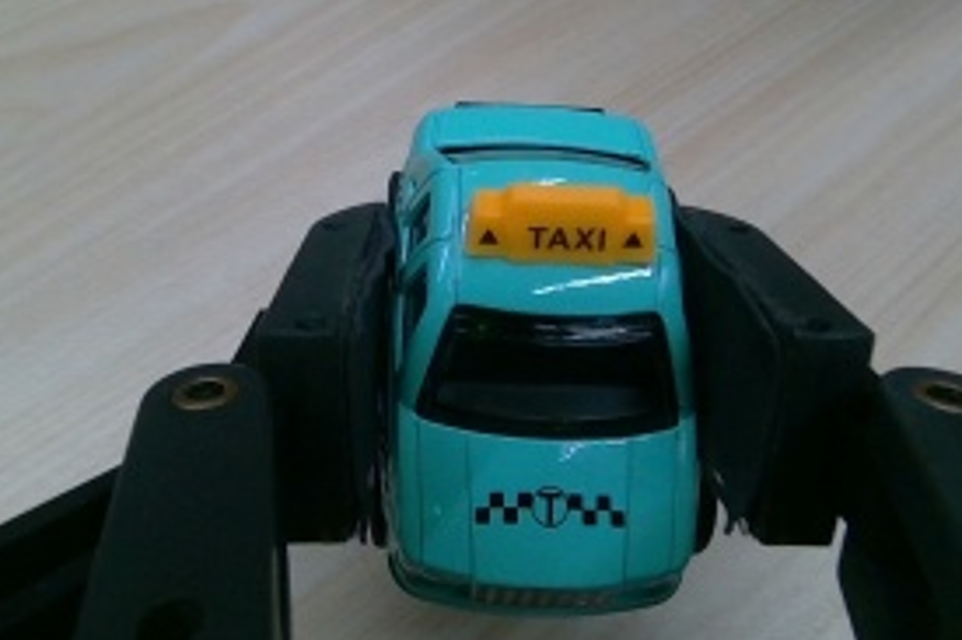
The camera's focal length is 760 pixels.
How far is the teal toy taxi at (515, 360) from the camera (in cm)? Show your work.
Physical size ≈ 3.2 cm
Edge pixels: (393, 360), (687, 360)
Apparent size = 687 − 393 = 294 px
Depth = focal length × physical size ÷ apparent size = 760 × 3.2 ÷ 294 = 8.3 cm
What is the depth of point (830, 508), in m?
0.074
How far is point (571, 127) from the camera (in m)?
0.096
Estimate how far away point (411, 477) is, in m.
0.080
